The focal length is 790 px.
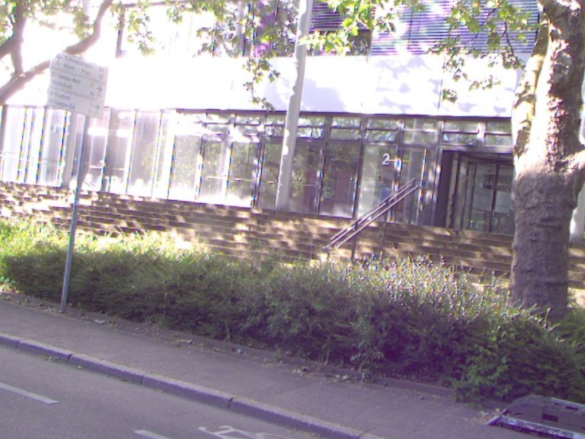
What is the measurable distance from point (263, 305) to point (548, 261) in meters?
3.42

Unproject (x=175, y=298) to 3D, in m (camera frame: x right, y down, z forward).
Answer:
(-1.59, 1.04, 10.67)

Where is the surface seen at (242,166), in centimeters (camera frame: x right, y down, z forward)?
(-195, -199, 3093)

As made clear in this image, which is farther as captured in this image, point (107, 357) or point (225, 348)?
point (225, 348)

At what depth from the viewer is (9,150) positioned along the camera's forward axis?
110 ft

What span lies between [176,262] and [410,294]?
164 inches

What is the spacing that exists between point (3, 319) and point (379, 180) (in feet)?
51.9

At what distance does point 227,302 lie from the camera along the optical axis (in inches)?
409

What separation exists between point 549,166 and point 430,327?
215cm

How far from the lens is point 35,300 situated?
11.9m

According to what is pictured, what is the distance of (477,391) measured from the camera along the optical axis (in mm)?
8129

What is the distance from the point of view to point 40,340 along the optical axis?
9.29 m

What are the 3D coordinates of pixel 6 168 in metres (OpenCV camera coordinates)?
(-12.10, -2.06, 33.46)

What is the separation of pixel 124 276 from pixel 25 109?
2300 cm

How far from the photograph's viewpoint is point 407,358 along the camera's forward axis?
28.9 feet

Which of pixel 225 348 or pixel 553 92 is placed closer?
pixel 553 92

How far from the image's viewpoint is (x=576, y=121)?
8.67m

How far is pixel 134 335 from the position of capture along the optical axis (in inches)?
404

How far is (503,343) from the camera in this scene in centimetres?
807

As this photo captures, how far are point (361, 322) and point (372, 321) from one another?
14cm

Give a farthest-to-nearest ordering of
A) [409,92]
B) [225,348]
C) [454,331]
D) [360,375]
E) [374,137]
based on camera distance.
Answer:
[374,137]
[409,92]
[225,348]
[360,375]
[454,331]

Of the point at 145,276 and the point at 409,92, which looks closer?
the point at 145,276

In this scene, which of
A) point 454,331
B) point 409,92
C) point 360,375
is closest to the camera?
point 454,331
